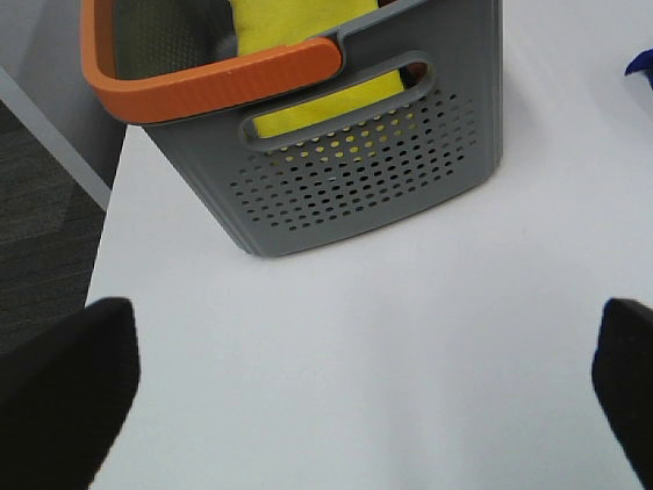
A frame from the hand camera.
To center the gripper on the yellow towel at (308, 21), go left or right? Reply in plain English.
Left, judging by the image.

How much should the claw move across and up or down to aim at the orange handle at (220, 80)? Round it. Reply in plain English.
About 7 centimetres left and 2 centimetres up.

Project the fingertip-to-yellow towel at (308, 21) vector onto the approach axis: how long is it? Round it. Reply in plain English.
44 centimetres forward.

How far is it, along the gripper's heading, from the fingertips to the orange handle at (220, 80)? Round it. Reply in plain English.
Looks like 19 centimetres.

